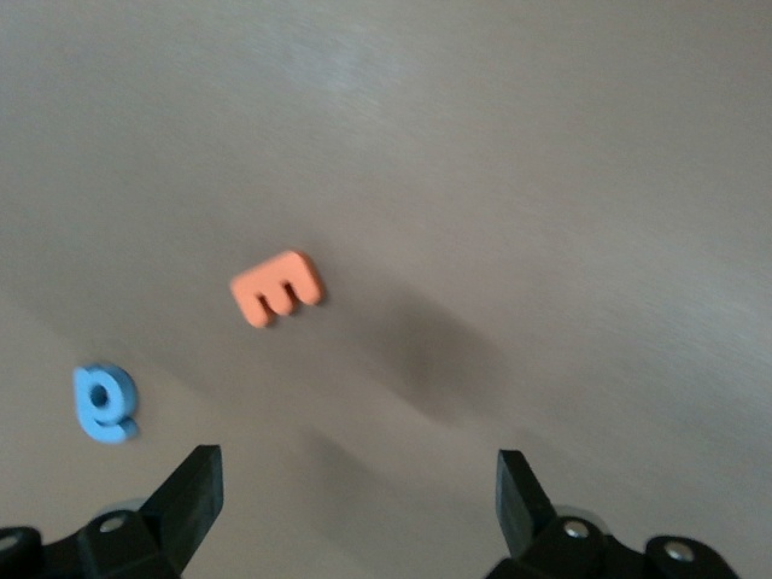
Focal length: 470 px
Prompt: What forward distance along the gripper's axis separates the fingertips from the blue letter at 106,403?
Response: Roughly 44 mm ahead of the tips.

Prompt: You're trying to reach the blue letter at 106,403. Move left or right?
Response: Easy: left.

